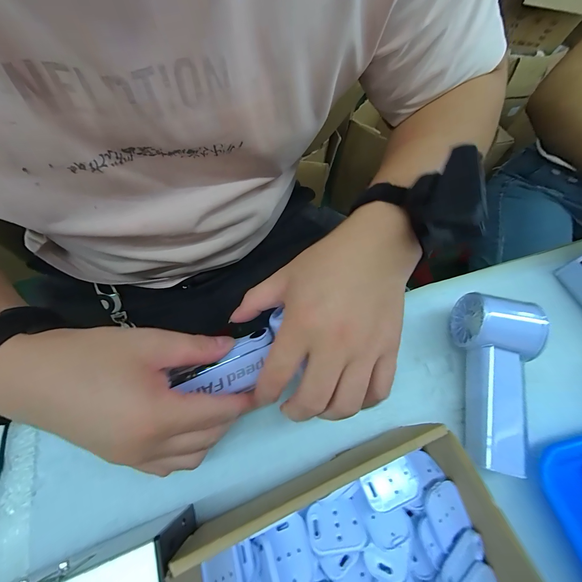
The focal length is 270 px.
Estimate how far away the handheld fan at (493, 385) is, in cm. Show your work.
Opposite edges: (509, 299), (481, 468)
Real size: about 15.0 cm
Apparent size = sqrt((509 - 481)^2 + (468 - 299)^2) = 171 px
Depth = focal length * real size / apparent size = 270 * 15.0 / 171 = 23.7 cm
